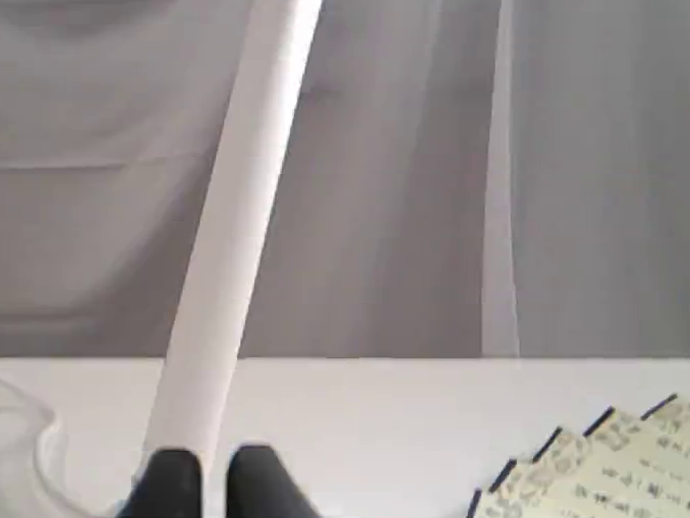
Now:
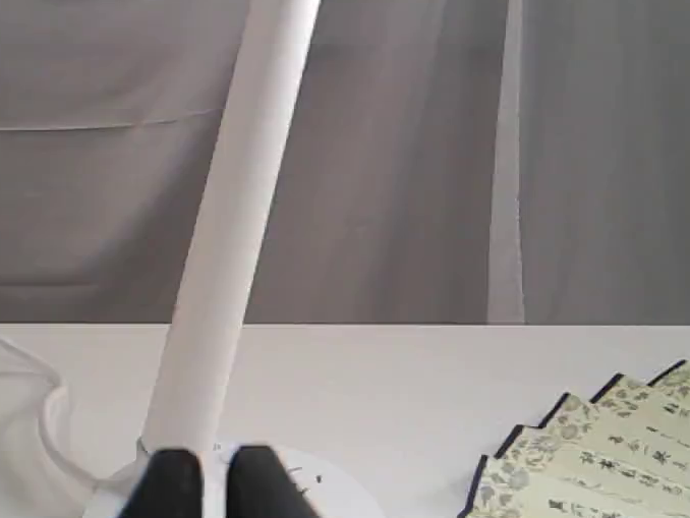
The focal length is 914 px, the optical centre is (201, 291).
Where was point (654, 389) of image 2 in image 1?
[647, 423]
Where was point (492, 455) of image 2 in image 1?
[486, 489]
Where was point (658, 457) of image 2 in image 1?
[652, 491]
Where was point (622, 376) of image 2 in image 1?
[614, 409]
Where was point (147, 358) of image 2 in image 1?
[142, 392]
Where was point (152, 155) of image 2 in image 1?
[147, 191]
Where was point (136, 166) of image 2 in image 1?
[131, 202]
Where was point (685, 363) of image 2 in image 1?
[676, 397]
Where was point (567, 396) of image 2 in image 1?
[560, 430]
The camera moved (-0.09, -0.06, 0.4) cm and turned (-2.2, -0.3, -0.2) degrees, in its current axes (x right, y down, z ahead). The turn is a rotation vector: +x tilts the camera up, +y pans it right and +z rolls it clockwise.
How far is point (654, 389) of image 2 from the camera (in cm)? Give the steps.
In image 1: (647, 423)
Lens distortion: small
Corrected for the turn = (647, 423) rotated by (2.2, 0.3, 0.2) degrees = (650, 389)
Disparity in x = 650 - 654 = -4 px, too small to triangulate
Estimated depth ≈ 60.6 cm
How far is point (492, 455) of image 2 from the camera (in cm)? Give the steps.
In image 1: (486, 489)
Lens distortion: small
Corrected for the turn = (486, 489) rotated by (2.2, 0.3, 0.2) degrees = (488, 454)
Disparity in x = 488 - 492 = -4 px, too small to triangulate
Estimated depth ≈ 53.8 cm
